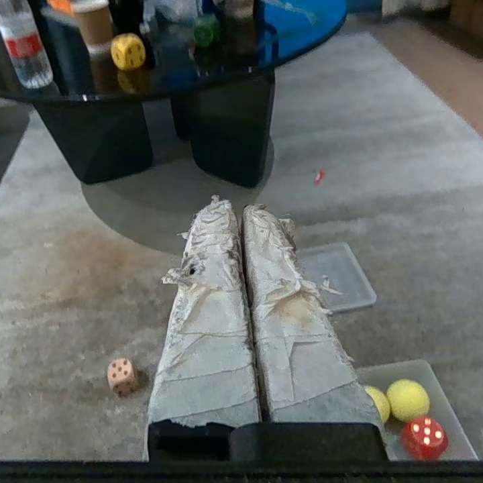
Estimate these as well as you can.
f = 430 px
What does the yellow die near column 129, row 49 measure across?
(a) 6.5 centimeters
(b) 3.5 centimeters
(a) 6.5 centimeters
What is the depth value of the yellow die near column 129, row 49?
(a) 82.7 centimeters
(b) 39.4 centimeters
(a) 82.7 centimeters
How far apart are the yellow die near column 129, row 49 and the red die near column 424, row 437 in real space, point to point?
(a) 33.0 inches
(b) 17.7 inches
(a) 33.0 inches
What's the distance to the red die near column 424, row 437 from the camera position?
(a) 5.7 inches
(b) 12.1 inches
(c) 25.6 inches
(c) 25.6 inches
